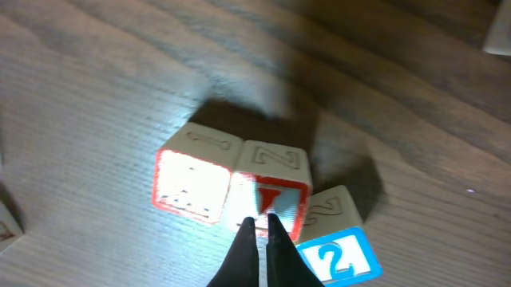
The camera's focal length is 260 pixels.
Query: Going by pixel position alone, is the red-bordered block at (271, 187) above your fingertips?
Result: yes
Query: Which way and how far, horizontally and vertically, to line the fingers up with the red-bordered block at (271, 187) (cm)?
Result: right: 0.7 cm, then up: 1.4 cm
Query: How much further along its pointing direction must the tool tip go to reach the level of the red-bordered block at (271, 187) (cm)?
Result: 1.2 cm
